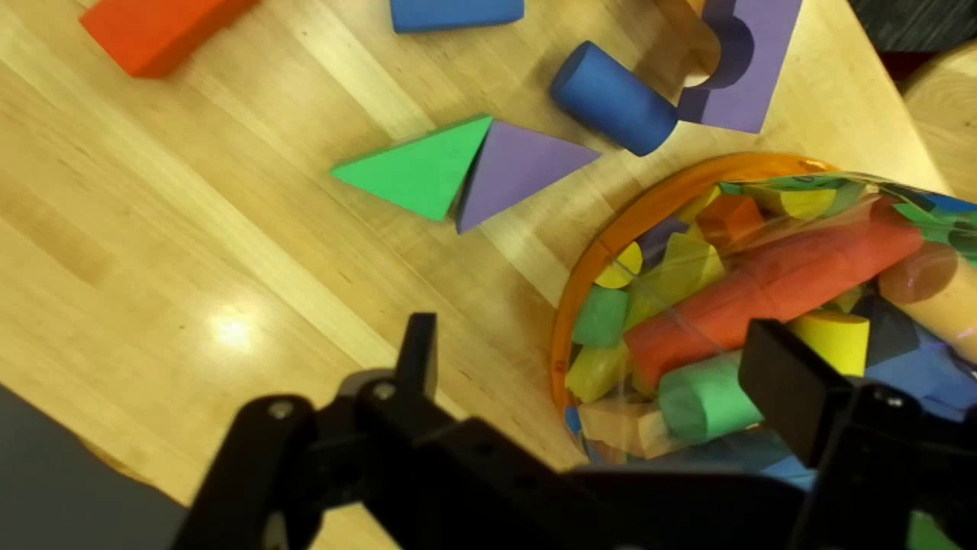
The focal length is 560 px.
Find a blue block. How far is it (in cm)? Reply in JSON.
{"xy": [598, 92], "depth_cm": 33.5}
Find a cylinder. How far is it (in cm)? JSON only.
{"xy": [927, 283], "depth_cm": 28.3}
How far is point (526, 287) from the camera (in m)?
0.409
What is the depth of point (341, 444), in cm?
10.8
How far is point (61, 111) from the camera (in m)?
0.332
